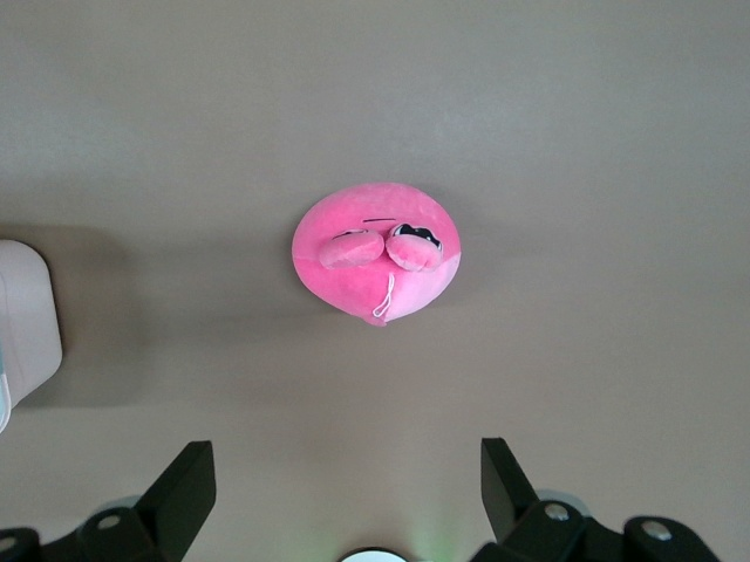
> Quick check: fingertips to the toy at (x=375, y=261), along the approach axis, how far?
Estimated 28.1 cm.
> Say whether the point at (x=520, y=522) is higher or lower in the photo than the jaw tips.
In the photo, the point at (x=520, y=522) appears lower than the jaw tips.
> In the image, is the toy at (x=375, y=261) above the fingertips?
Yes.
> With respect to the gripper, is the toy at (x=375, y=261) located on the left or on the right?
Right, no doubt.
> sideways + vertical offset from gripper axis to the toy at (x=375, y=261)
Move the gripper 1.1 cm right and 4.8 cm up.
